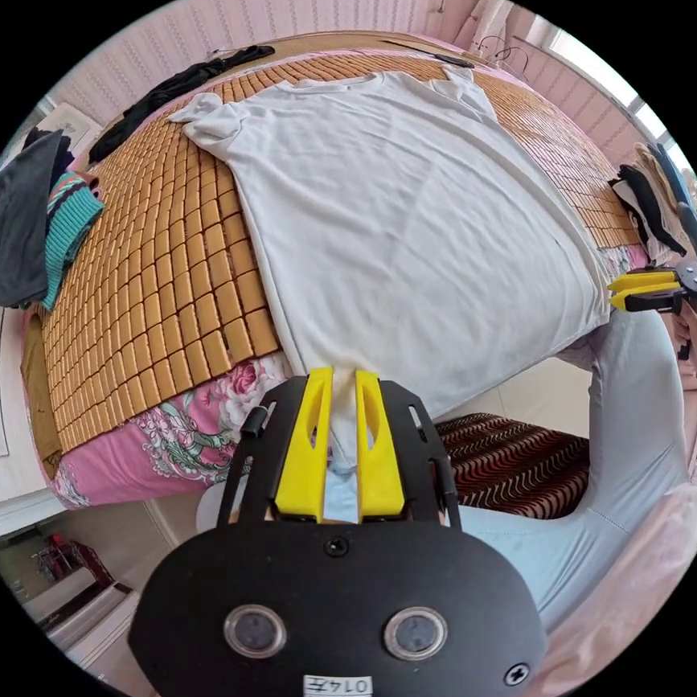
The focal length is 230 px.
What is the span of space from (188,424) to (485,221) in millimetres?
403

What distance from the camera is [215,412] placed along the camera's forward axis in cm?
19.4

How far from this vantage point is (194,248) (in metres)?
0.212

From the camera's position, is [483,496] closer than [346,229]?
No

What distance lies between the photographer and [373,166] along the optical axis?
0.229 meters

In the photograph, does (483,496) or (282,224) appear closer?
(282,224)

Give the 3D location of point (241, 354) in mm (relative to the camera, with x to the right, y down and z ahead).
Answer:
(-98, 5, 194)

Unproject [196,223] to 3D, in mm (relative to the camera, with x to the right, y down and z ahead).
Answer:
(-182, -157, 216)

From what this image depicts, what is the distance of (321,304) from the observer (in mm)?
205

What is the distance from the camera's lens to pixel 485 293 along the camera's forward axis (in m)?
0.209

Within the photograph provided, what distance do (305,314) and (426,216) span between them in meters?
0.166

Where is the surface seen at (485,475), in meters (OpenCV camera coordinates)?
(0.258, 0.230, 0.335)

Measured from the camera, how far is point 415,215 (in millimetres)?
215

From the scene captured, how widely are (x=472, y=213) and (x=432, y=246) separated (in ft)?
0.265

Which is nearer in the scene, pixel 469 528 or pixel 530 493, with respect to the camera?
pixel 469 528

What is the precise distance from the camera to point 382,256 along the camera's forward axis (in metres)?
0.210

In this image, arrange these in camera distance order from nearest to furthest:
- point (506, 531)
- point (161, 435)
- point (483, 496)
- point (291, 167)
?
1. point (506, 531)
2. point (161, 435)
3. point (291, 167)
4. point (483, 496)

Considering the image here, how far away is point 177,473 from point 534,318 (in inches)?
18.09

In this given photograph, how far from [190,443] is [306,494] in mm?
214

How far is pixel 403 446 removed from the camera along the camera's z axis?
76mm

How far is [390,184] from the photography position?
0.222 metres

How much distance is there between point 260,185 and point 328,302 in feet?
0.583

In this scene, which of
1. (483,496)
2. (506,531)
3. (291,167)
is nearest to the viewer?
(506,531)
